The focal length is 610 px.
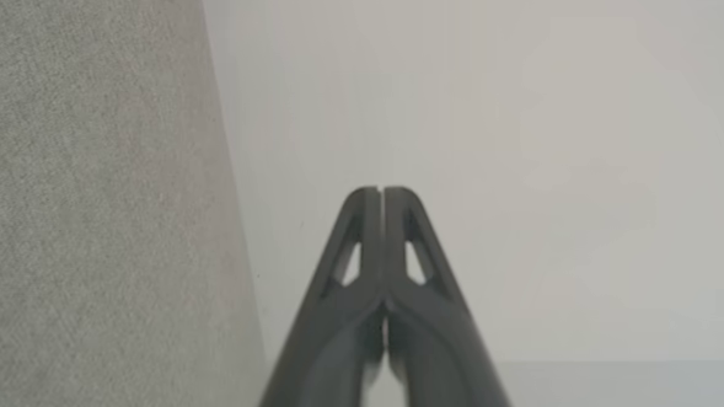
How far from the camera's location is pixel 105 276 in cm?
26.7

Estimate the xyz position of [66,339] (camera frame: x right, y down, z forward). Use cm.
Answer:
(-11.1, 5.1, 24.4)

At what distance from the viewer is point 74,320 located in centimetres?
24.9

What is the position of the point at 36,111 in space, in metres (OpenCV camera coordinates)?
(-0.115, -0.033, 0.216)

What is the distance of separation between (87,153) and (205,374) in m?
0.18

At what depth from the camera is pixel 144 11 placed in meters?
0.29

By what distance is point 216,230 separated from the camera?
39.8cm

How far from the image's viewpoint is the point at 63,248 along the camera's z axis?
238 millimetres

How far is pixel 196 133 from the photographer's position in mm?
358

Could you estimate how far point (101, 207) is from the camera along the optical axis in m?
0.26

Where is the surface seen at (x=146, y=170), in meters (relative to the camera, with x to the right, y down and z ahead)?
(-0.104, -0.017, 0.299)

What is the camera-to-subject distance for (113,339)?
277 millimetres

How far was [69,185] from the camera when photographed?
238 mm
